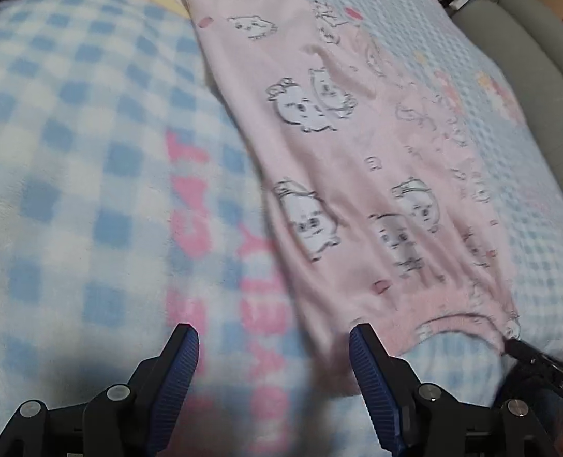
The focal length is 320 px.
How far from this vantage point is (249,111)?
158mm

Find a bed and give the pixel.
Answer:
(20, 173)

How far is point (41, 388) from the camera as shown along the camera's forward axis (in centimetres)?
7.0

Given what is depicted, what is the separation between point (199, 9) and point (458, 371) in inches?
12.35

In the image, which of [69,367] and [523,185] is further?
[523,185]

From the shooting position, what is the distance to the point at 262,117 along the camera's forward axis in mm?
162

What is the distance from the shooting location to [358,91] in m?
0.240

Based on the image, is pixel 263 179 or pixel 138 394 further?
pixel 263 179

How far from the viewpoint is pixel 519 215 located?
0.405 meters

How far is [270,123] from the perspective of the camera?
163mm

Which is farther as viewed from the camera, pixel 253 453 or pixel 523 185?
pixel 523 185

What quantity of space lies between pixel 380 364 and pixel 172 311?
0.246ft

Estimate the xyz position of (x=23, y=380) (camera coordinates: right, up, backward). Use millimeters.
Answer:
(-82, -46, -66)

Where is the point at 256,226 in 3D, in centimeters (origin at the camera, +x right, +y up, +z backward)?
(-1.1, 0.1, -14.5)

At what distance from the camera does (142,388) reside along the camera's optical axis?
0.225 feet

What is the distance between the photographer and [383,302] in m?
0.162

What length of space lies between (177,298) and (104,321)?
30 mm

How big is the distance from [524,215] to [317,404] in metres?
0.491
